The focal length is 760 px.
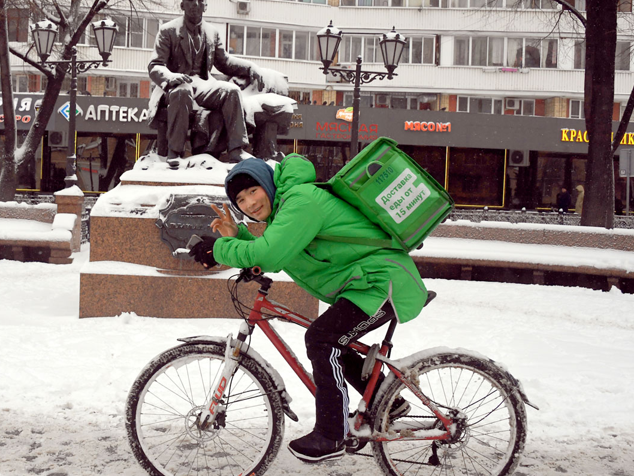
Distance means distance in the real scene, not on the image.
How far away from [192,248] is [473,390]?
144cm

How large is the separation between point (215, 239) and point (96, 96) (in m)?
29.5

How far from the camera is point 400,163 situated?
3360mm

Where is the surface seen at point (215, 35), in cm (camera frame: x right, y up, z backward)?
(-116, 231, -869)

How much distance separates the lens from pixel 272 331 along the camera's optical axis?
11.6 feet

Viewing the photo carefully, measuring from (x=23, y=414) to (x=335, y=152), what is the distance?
28.0m

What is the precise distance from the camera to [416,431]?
349cm

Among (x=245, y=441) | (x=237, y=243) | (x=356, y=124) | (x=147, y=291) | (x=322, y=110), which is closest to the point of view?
(x=237, y=243)

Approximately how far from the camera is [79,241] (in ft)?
50.6

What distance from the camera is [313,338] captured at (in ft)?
10.9

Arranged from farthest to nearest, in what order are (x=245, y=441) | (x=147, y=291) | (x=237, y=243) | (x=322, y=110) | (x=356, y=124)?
1. (x=322, y=110)
2. (x=356, y=124)
3. (x=147, y=291)
4. (x=245, y=441)
5. (x=237, y=243)

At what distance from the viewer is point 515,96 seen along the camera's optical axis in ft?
118

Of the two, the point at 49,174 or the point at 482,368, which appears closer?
the point at 482,368

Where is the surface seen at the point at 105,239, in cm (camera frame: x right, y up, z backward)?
(-209, -2, -755)

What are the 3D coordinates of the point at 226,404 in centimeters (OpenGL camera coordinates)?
(-42, -77, -350)

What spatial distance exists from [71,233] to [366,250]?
1164cm

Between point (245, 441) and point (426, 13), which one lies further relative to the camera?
point (426, 13)

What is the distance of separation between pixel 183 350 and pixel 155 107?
5.32 meters

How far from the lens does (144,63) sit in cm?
3479

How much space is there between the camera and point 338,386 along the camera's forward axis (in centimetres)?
335

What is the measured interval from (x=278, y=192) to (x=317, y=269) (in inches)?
15.4

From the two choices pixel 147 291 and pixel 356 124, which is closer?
pixel 147 291

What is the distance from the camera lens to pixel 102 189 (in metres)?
31.7
